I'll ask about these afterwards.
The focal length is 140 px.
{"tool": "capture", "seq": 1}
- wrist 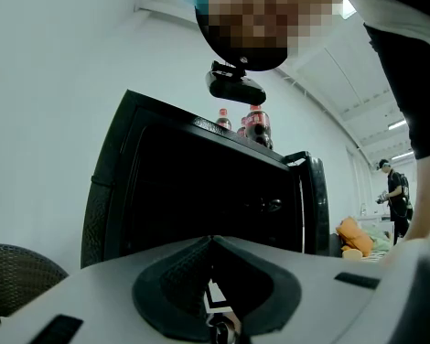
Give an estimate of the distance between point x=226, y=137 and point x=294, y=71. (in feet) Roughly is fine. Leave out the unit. 7
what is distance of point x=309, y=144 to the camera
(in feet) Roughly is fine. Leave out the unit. 5
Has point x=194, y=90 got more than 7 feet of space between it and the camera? No
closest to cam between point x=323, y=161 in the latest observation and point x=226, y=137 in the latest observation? point x=226, y=137 in the latest observation
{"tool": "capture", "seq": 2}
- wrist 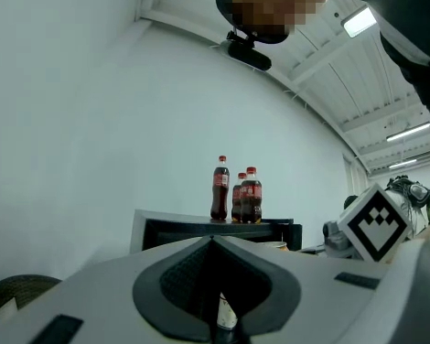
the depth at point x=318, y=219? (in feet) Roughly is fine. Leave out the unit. 5
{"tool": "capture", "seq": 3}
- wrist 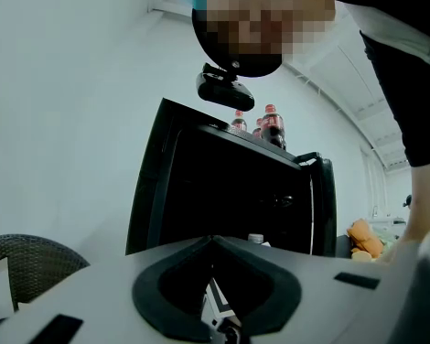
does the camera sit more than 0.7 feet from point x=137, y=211 No
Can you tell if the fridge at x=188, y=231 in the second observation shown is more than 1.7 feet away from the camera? No
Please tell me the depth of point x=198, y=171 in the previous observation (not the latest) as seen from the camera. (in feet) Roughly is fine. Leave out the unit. 3
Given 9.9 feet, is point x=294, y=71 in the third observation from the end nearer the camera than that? Yes
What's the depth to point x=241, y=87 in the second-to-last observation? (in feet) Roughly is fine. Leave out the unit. 4
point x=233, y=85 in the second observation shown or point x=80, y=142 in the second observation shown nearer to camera point x=80, y=142 in the second observation shown
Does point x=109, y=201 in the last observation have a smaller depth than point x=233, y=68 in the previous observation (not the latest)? Yes
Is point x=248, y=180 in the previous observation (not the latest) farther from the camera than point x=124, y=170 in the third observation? No
